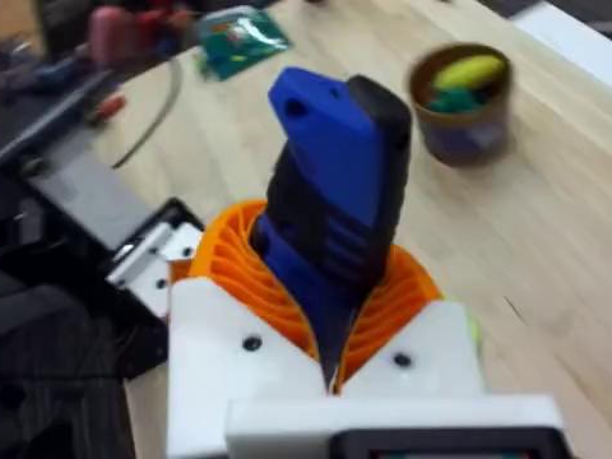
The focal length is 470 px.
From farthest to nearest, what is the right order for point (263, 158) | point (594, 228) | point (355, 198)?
point (263, 158) > point (594, 228) > point (355, 198)

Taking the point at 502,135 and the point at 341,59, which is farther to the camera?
the point at 341,59

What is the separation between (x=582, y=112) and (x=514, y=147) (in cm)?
11.4

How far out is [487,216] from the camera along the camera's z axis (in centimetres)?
59.9

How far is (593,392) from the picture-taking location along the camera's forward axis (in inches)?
17.69

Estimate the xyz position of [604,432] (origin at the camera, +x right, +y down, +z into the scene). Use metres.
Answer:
(0.283, 0.193, 0.427)

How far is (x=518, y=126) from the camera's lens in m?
0.673

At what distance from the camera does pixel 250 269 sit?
166 mm

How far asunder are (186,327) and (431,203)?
21.51 inches

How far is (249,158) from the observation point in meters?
0.798

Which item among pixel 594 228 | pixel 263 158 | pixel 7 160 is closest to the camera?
pixel 7 160

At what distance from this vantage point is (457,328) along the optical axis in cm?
14.2

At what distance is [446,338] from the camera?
0.452 feet

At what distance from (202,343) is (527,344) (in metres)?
0.460

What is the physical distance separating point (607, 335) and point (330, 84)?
0.475 metres

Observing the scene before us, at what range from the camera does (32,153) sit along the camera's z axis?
421mm

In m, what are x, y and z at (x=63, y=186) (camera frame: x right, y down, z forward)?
(-0.218, -0.039, 0.433)

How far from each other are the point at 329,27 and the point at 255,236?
0.914 meters

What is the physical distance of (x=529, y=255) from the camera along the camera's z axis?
1.806ft

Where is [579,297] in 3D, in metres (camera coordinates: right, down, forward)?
(0.306, 0.077, 0.506)

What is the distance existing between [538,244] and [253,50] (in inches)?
28.01

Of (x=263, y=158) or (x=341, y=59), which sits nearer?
(x=263, y=158)

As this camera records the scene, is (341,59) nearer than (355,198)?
No
